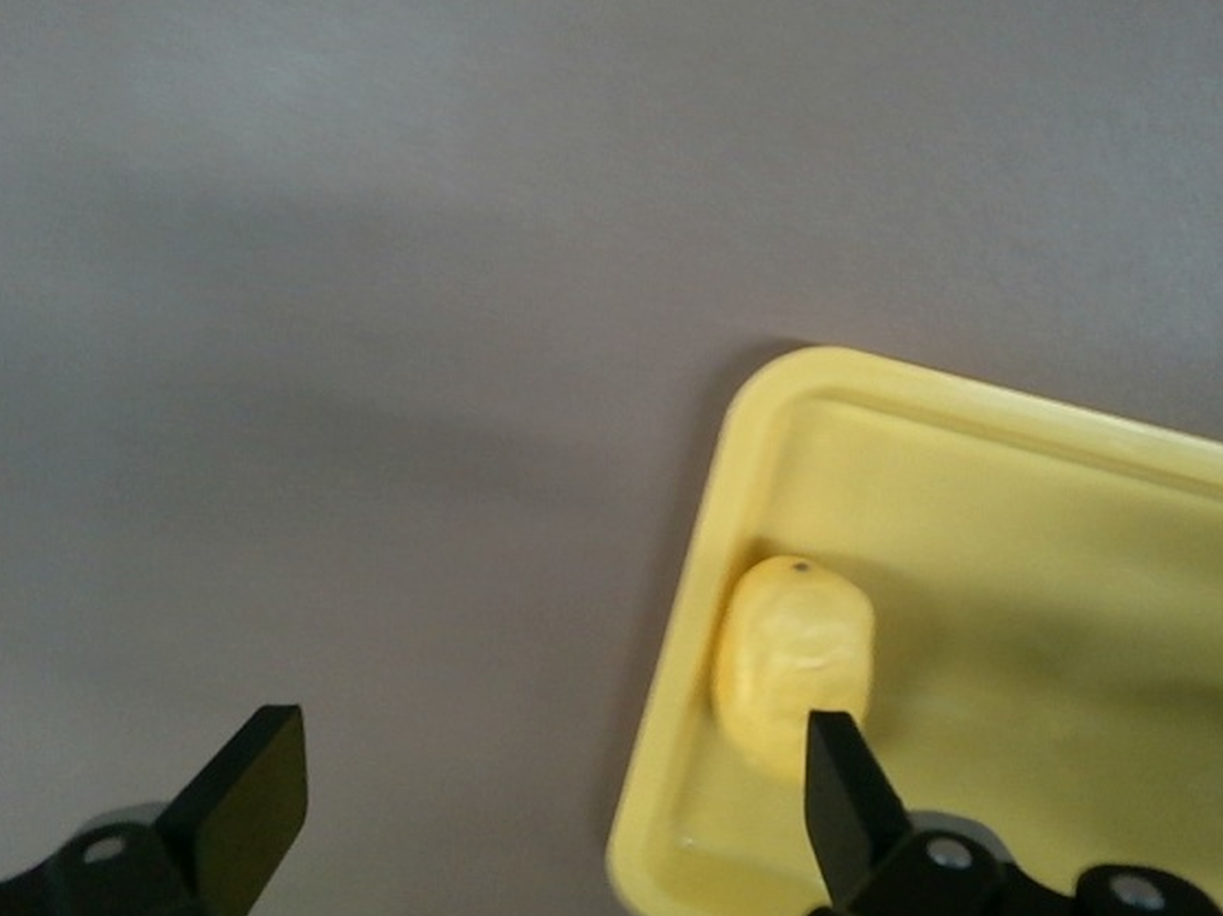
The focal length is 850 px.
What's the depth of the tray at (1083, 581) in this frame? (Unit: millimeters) 296 millimeters
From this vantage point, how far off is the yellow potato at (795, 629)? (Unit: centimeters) 29 centimeters
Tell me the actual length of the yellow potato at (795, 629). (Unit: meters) 0.08 meters
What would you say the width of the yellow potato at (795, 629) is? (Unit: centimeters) 5 centimeters
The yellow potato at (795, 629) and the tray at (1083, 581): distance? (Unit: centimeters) 10 centimeters
